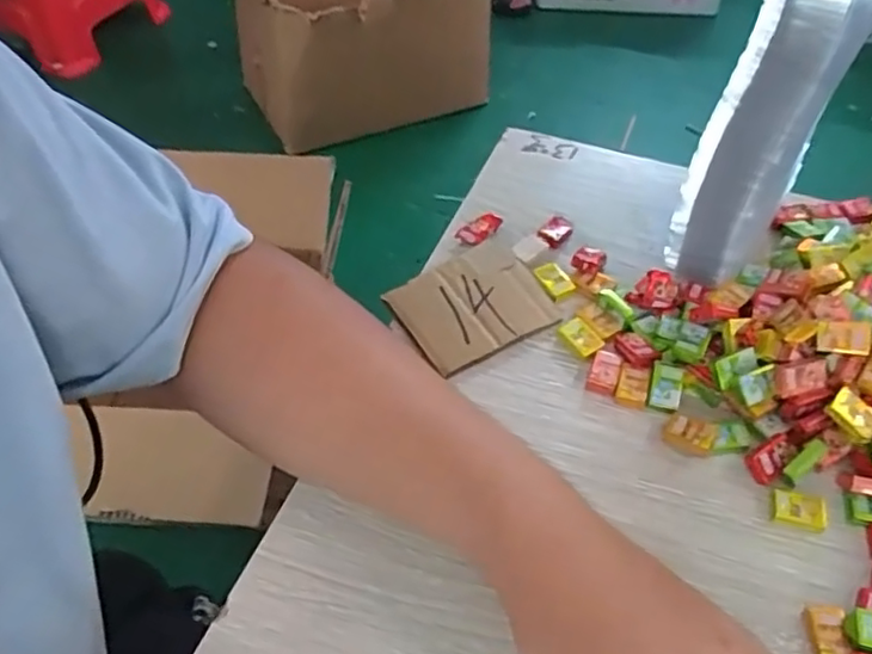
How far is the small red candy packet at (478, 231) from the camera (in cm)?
49.6
